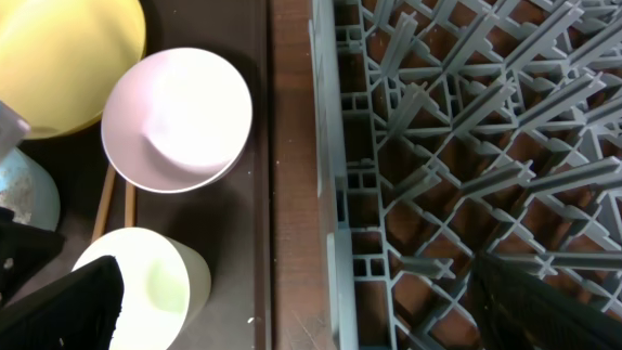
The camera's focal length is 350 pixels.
Where's the black tray at (203, 0) relative to you, gripper frame, all three ways? (in metres) Use a full sentence.
For the jaws to reach the black tray at (203, 0), they need to travel 0.09 m left, 0.07 m up and 0.31 m forward.
